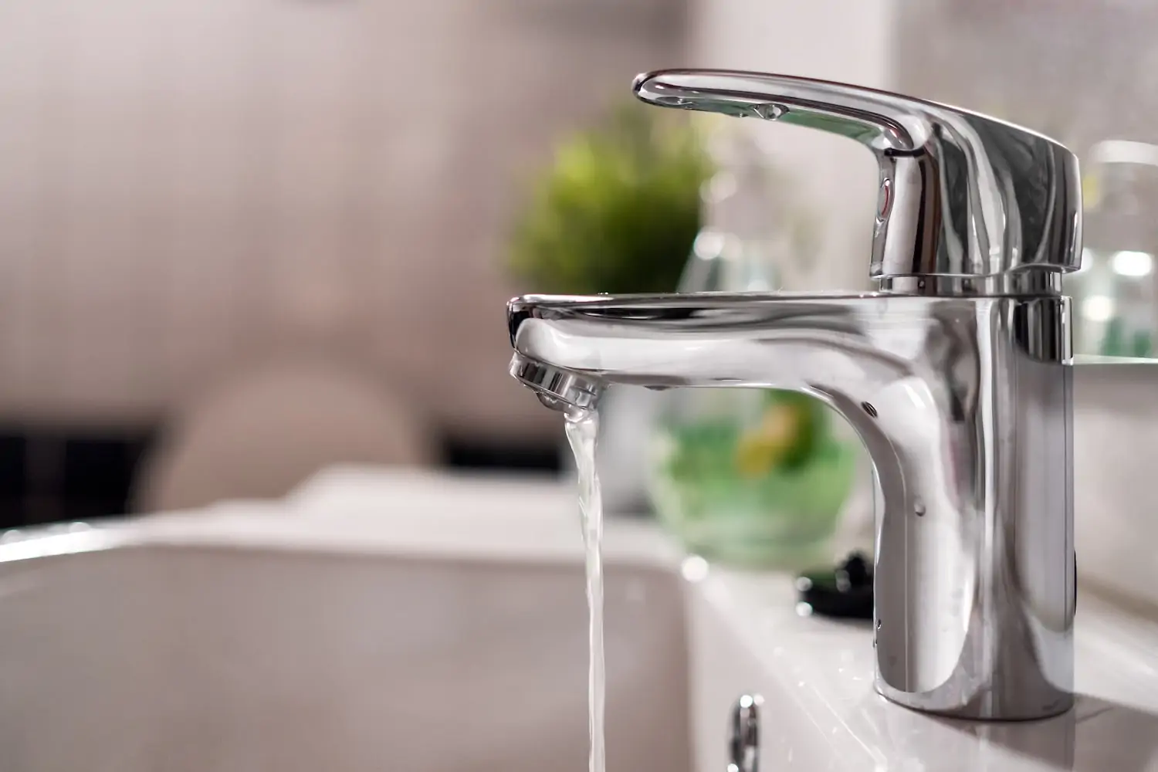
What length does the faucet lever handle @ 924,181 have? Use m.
0.108

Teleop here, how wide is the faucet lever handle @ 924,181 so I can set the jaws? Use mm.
43

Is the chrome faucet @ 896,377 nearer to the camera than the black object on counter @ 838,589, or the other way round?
chrome faucet

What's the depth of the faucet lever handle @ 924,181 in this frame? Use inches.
14.1

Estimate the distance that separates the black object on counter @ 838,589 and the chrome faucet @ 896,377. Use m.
0.105

